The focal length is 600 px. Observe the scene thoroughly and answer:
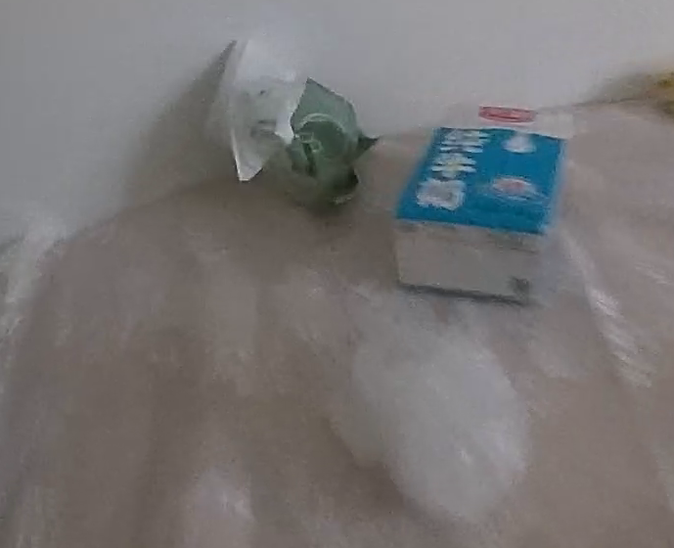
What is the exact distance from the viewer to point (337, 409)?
23.1 centimetres

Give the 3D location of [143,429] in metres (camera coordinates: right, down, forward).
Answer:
(-0.086, 0.061, 0.245)

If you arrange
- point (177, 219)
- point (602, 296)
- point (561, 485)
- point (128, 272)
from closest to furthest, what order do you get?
1. point (561, 485)
2. point (602, 296)
3. point (128, 272)
4. point (177, 219)

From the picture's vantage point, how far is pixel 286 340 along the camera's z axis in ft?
0.87

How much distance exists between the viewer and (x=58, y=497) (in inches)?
9.04

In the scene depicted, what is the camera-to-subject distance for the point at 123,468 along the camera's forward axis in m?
0.23

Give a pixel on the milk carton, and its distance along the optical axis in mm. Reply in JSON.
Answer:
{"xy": [478, 214], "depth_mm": 236}

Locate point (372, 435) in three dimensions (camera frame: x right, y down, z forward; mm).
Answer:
(12, 60, 219)

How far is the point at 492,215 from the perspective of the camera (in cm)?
23.4

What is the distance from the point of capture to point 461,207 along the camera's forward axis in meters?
0.24

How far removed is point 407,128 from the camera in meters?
0.38

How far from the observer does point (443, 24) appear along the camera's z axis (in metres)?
0.34

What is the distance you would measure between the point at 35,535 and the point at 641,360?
10.47 inches

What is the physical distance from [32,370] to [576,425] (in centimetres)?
26.7

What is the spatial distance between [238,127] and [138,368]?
0.13 m

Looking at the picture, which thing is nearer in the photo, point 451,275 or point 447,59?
point 451,275

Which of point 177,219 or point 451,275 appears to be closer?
point 451,275

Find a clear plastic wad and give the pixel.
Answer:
[433,424]

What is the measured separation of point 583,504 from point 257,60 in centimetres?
27.7

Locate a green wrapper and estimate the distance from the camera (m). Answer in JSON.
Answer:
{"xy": [306, 140], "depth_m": 0.307}
